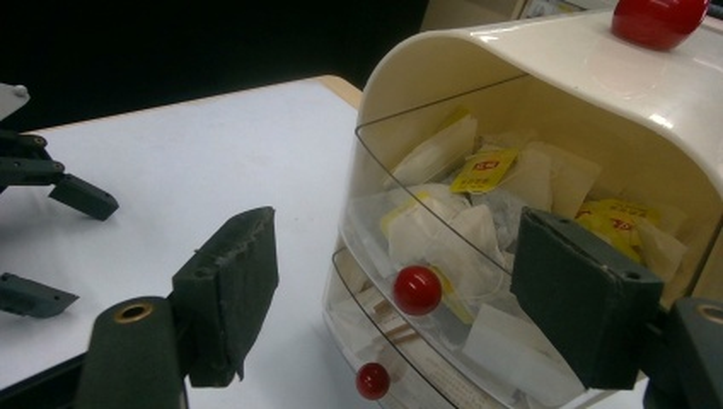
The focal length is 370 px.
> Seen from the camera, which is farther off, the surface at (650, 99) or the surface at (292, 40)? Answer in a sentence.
Between the surface at (292, 40) and the surface at (650, 99), the one that lies farther from the camera is the surface at (292, 40).
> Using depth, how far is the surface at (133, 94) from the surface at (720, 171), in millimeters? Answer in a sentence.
The straight-line distance between the surface at (133, 94) and the surface at (720, 171) is 1066 mm.
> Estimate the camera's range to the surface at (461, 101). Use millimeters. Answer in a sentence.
The camera depth at the surface at (461, 101) is 175 mm.
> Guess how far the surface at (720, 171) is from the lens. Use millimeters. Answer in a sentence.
From the lens, the surface at (720, 171) is about 78 mm away.
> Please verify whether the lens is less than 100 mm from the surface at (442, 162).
no
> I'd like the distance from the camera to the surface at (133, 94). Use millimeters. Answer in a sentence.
The distance from the camera to the surface at (133, 94) comes out to 897 mm.
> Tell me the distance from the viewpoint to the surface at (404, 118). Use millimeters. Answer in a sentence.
The surface at (404, 118) is at a depth of 162 mm.
